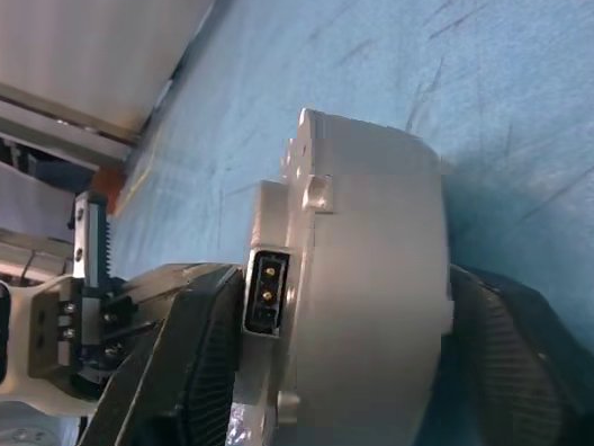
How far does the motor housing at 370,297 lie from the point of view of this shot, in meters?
The distance between the lens and the motor housing at 370,297 is 0.083 meters.
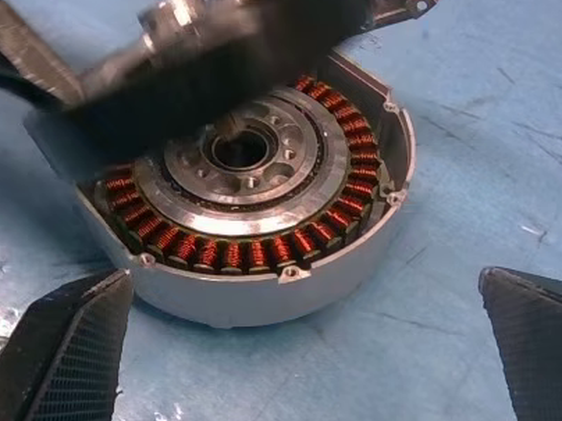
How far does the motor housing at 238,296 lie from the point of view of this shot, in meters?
The distance between the lens and the motor housing at 238,296 is 0.130 meters.
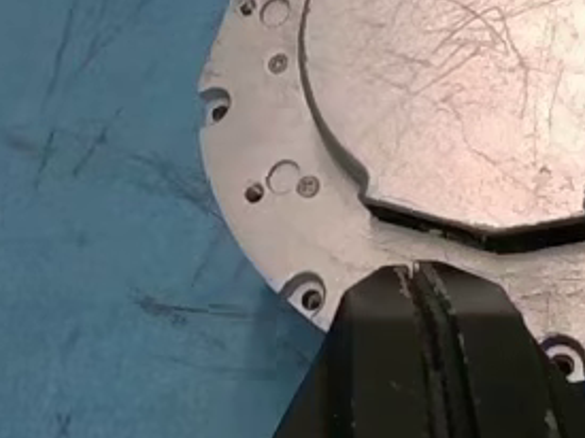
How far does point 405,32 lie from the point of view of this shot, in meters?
The distance between the lens and point 405,32 is 0.121 meters.
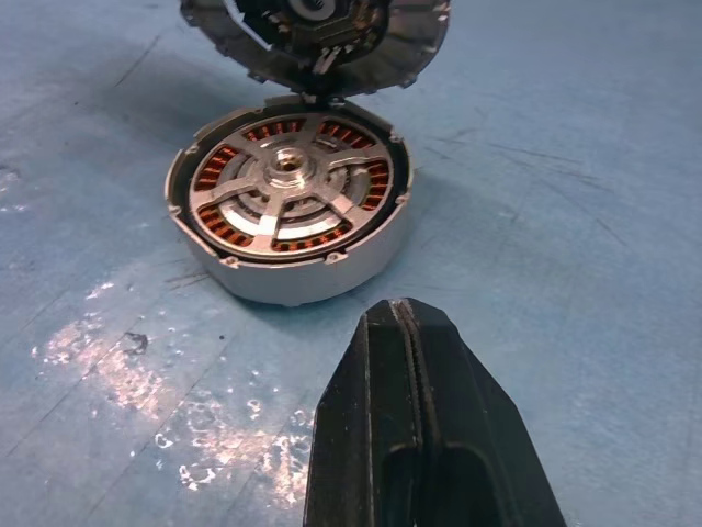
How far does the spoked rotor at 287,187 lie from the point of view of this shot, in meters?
The distance between the lens and the spoked rotor at 287,187 is 0.169 meters.
